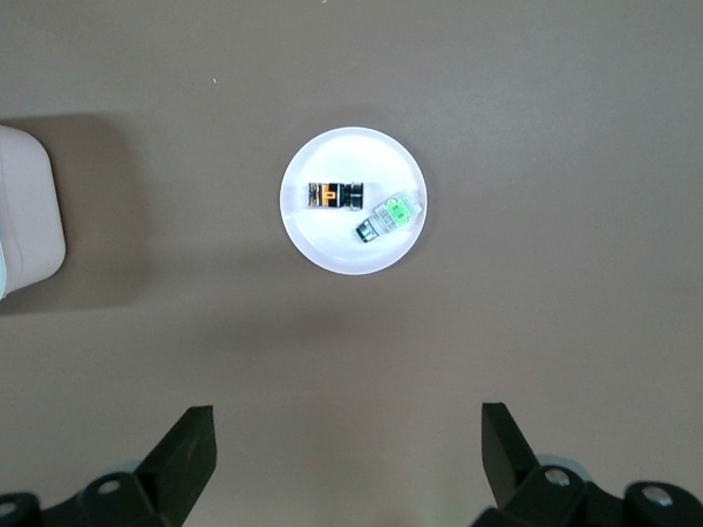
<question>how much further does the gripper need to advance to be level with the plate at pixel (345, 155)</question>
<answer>42.8 centimeters</answer>
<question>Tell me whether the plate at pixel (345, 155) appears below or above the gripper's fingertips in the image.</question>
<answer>above</answer>
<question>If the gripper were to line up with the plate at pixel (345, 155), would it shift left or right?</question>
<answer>left</answer>
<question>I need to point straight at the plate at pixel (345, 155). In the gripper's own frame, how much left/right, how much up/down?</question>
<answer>2.6 centimeters to the left / 12.8 centimeters up</answer>
